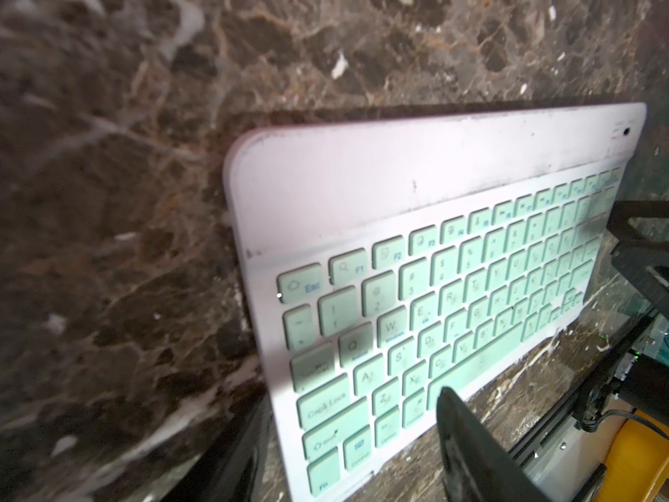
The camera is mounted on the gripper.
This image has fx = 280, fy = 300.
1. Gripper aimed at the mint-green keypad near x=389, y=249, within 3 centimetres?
No.
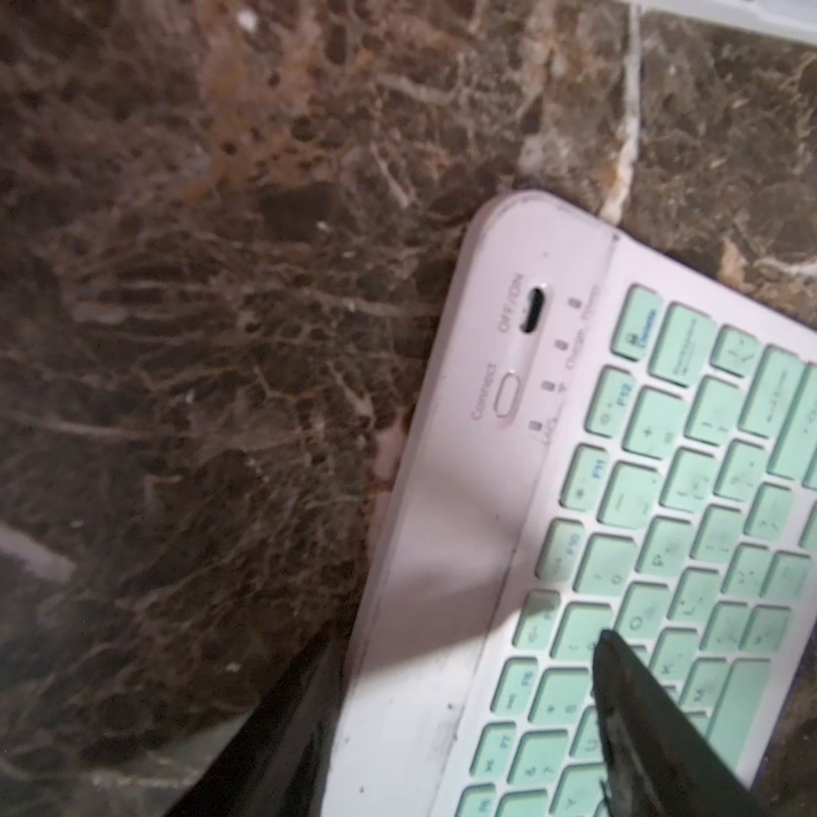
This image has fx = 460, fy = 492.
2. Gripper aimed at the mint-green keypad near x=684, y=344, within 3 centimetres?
No.
